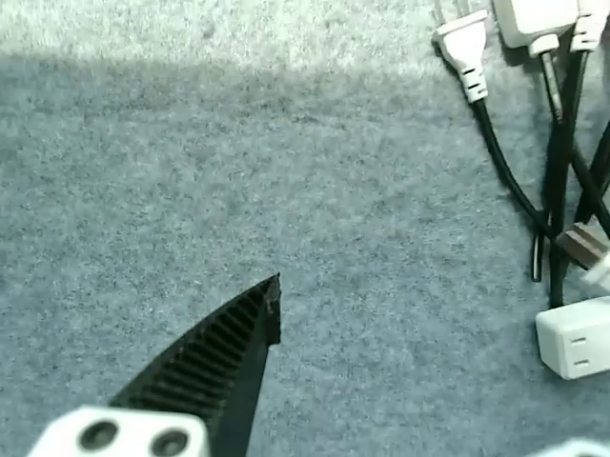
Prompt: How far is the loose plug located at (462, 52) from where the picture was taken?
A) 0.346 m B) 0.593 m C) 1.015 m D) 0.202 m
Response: D

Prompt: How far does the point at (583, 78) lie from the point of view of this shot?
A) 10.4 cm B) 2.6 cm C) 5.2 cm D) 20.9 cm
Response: D

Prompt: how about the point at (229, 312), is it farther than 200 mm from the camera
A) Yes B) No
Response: B

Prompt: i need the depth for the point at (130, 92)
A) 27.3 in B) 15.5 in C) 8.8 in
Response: C

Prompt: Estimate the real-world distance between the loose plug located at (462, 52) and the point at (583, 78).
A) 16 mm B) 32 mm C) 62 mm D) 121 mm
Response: C

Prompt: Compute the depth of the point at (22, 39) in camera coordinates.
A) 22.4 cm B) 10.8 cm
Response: A

